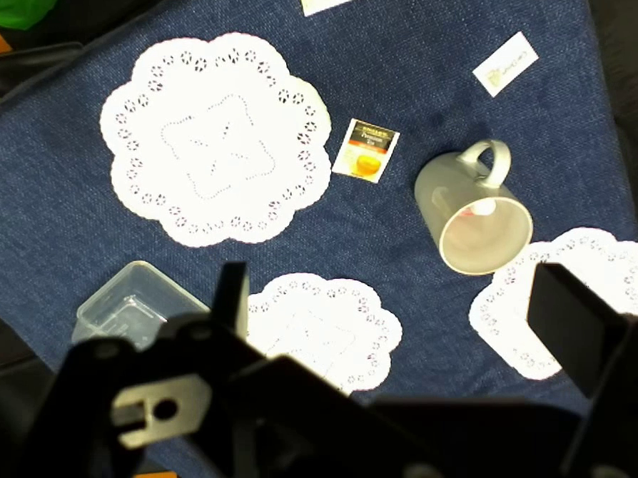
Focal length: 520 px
> If the wrist turned the camera away from the white mug located at (489,230), would it be turning right or left?
Left
> Plotting raw top-origin pixel (x, y) centers on a standard y-up chart, which point sits nearer the chart's bottom, the small white card located at (514,56) or the white mug located at (489,230)?
The small white card
> When the white mug located at (489,230) is dragged toward the photo's centre, which side of it trails, right or left?
Right
